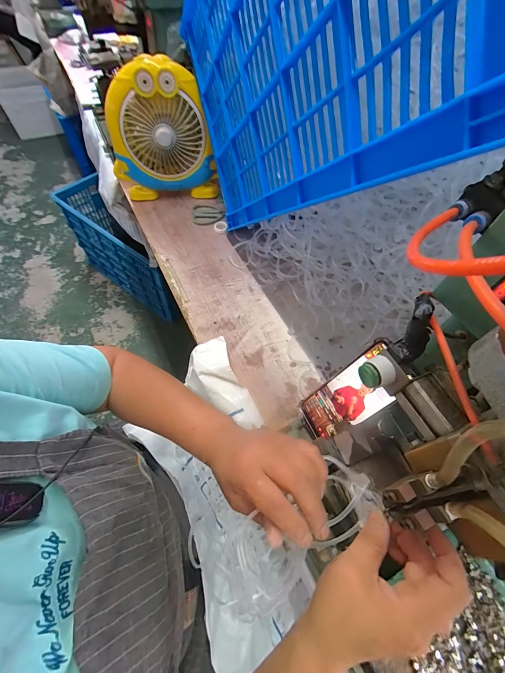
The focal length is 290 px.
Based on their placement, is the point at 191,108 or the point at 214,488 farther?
the point at 191,108

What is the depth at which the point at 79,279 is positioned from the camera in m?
1.58

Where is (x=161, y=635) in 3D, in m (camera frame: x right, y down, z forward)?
(-0.072, 0.235, 0.229)

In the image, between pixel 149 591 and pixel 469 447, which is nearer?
pixel 469 447

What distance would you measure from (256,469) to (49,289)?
5.666 ft

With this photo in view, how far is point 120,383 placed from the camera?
0.33 m

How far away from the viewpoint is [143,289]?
1.40m

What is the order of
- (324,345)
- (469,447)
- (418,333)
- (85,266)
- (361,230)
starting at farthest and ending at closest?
(85,266) > (324,345) > (361,230) > (418,333) > (469,447)

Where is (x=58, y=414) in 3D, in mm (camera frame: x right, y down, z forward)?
(-168, 68, 253)

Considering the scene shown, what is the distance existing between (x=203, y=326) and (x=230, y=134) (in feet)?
1.17

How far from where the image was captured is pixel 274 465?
23.5cm

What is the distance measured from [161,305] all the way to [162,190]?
674mm

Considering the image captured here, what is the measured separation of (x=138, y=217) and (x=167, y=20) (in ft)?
1.52

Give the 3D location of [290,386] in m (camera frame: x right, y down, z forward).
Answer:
(0.068, 0.091, 0.528)

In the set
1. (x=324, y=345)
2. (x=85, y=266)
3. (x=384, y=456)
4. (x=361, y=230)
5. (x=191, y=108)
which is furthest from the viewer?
(x=85, y=266)

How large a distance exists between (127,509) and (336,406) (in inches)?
11.08

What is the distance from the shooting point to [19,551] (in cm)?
18.4

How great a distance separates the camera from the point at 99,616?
8.03 inches

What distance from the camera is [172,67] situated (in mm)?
610

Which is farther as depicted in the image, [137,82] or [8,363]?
[137,82]

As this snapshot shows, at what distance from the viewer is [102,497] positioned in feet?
0.76

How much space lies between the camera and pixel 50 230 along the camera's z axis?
1.76 meters

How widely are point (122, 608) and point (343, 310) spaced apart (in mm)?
501
